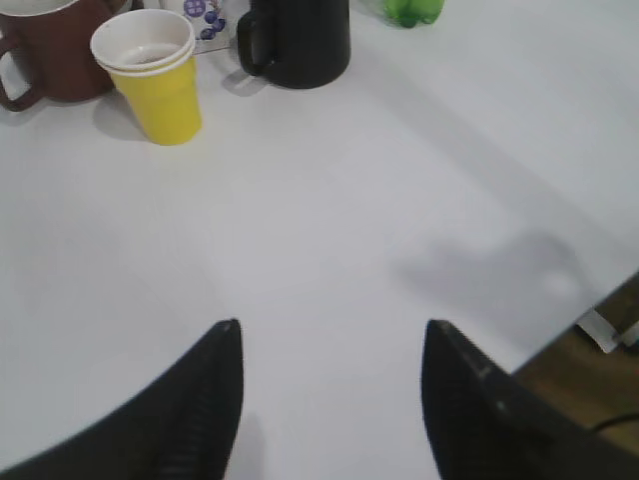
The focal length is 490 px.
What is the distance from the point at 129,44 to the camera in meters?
0.369

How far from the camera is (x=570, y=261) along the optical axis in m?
0.324

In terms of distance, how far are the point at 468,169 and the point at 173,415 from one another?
335 millimetres

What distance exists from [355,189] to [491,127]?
0.428 ft

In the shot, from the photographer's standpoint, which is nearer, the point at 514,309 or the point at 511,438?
the point at 511,438

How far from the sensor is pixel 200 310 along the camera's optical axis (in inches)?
12.14

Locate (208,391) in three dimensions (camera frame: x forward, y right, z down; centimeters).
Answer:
(9.3, -2.1, 3.2)

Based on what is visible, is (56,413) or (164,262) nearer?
(56,413)

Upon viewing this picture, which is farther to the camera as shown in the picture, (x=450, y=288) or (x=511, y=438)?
(x=450, y=288)

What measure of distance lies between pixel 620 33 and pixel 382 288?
374 millimetres

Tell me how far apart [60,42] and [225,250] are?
0.219 m

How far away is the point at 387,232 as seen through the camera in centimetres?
34.2

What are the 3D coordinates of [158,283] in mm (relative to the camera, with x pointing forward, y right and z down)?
(321, -105, 39)

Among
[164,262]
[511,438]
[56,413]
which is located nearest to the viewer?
[511,438]

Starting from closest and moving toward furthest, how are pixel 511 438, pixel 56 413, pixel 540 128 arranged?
pixel 511 438 < pixel 56 413 < pixel 540 128

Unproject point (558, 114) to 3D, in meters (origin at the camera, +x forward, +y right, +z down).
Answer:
(0.410, 0.198, -0.090)

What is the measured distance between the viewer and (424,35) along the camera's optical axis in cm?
48.3

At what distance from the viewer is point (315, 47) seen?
40.5 cm

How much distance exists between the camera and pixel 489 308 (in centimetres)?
30.5

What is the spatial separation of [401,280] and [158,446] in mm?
258

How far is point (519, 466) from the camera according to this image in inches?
2.85

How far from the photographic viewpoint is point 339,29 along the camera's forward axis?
413 mm

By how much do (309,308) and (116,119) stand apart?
0.245 metres
